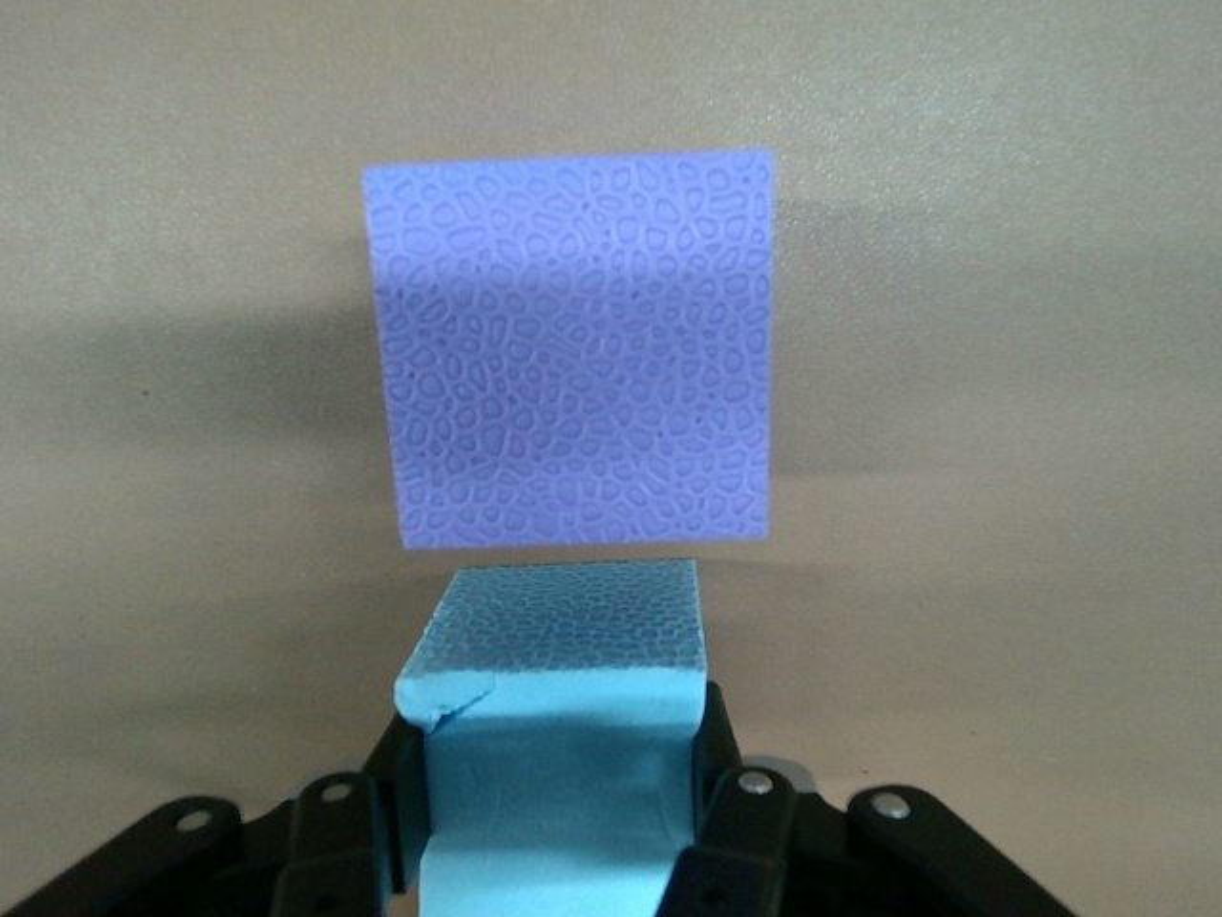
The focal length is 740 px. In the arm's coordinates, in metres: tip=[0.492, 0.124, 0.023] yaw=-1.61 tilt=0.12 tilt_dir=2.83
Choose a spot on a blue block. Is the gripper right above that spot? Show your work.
Blue block: at (554, 679)
Spot straight below the gripper: (567, 730)
Gap right in the picture ≈ 0.001 m
Gap up in the picture ≈ 0.025 m
Picture right, in the arm's axes = (cos(yaw), sin(yaw)) = (cos(-1.61), sin(-1.61)) = (-0.039, -0.999)
Picture up, in the arm's axes = (-sin(yaw), cos(yaw)) = (0.999, -0.039)
Move = gap right × picture right + gap up × picture up = 0.001 × (-0.039, -0.999) + 0.025 × (0.999, -0.039) = (0.025, -0.002) m
New position = tip + move = (0.492, 0.124) + (0.025, -0.002) = (0.517, 0.122) m
Distance to move = √(0.025² + (-0.002)²) = 0.025 m
Lined up (within 0.02 m)? 0.025 ≥ 0.02, so no
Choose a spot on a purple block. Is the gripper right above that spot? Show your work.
Purple block: at (575, 306)
Spot straight below the gripper: (567, 730)
Gap right in the picture ≈ 0.006 m
Gap up in the picture ≈ 0.092 m
Picture right, in the arm's axes = (cos(yaw), sin(yaw)) = (cos(-1.61), sin(-1.61)) = (-0.039, -0.999)
Picture up, in the arm's axes = (-sin(yaw), cos(yaw)) = (0.999, -0.039)
Move = gap right × picture right + gap up × picture up = 0.006 × (-0.039, -0.999) + 0.092 × (0.999, -0.039) = (0.092, -0.010) m
New position = tip + move = (0.492, 0.124) + (0.092, -0.010) = (0.584, 0.114) m
Distance to move = √(0.092² + (-0.010)²) = 0.093 m
Lined up (within 0.02 m)? 0.093 ≥ 0.02, so no
